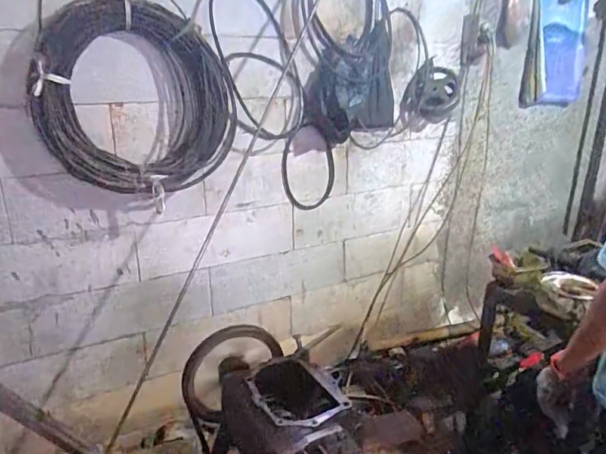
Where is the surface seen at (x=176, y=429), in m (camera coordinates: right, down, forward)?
(-0.483, 0.778, 1.804)

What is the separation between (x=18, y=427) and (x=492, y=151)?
2.11 meters

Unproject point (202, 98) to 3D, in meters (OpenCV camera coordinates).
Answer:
(-0.303, -0.387, 1.419)

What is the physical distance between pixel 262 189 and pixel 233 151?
21.2 cm

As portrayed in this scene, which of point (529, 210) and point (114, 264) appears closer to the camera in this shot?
point (114, 264)

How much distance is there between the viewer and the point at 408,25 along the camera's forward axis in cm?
170.5

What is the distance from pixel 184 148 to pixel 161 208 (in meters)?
0.20

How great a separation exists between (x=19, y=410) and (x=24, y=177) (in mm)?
776

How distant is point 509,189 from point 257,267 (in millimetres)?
1348

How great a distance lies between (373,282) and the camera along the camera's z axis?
205.1 centimetres

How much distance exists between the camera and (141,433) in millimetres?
1835

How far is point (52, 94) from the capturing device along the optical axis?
4.321ft

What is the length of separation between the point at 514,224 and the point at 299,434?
2.02 m

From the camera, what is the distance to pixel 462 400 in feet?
6.27

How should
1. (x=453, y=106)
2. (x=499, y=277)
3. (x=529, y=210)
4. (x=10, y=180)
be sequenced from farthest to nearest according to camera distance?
(x=529, y=210) → (x=453, y=106) → (x=499, y=277) → (x=10, y=180)

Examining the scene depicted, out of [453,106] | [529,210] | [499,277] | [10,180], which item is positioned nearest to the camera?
[10,180]

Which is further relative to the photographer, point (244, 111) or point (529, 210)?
point (529, 210)

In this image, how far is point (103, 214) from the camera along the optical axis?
1.48 metres

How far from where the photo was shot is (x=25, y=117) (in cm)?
134.8

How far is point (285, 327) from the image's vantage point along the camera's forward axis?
1.92m

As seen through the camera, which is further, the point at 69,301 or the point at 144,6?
the point at 69,301

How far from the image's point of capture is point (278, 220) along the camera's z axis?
178.3 centimetres

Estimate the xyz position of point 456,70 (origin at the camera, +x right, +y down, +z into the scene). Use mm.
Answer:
(645, -657, 1975)
